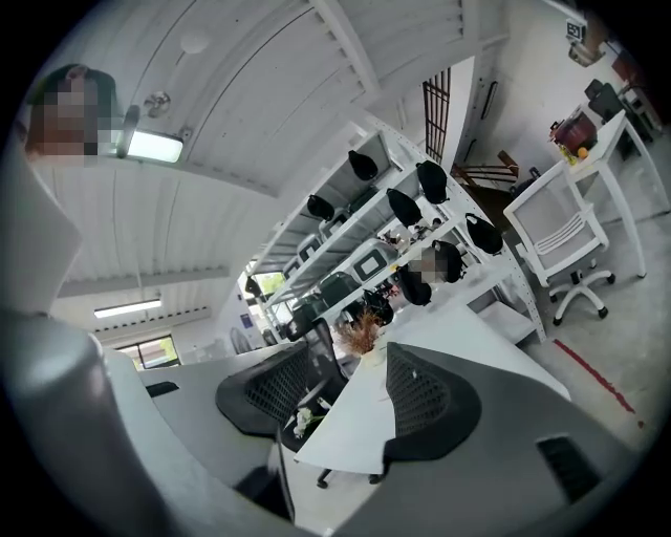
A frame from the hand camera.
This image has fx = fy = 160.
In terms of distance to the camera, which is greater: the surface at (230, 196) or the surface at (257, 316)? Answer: The surface at (257, 316)
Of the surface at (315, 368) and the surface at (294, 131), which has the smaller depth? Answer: The surface at (315, 368)
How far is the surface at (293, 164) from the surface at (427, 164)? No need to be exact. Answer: Approx. 185 centimeters
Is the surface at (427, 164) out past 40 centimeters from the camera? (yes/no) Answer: Yes
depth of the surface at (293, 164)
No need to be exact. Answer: Approx. 192 centimeters
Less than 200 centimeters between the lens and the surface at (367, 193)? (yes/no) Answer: Yes
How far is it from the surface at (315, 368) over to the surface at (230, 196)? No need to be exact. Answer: Approx. 222 centimeters
